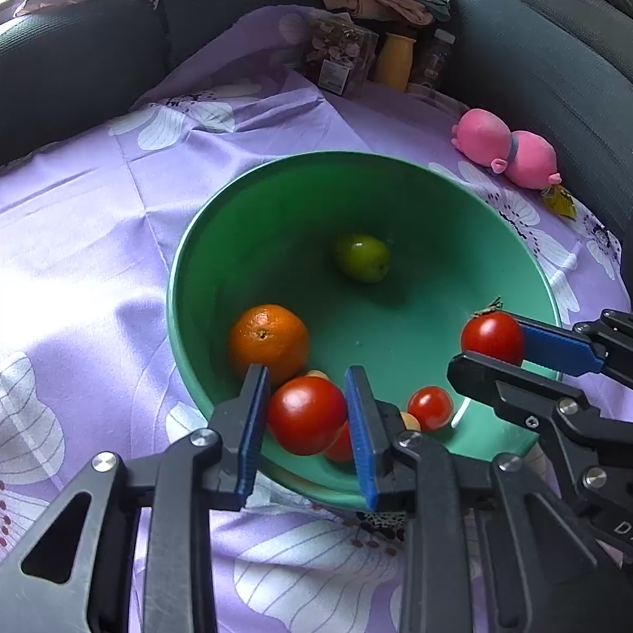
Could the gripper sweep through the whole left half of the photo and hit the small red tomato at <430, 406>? No.
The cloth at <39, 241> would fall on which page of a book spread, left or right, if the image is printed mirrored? Right.
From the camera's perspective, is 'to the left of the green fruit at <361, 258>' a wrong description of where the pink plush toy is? Yes.
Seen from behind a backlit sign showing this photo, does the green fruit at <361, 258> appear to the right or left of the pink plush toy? Right.
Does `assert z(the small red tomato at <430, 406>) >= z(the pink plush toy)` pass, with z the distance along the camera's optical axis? No.
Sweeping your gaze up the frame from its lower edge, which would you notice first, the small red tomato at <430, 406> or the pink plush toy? The small red tomato.
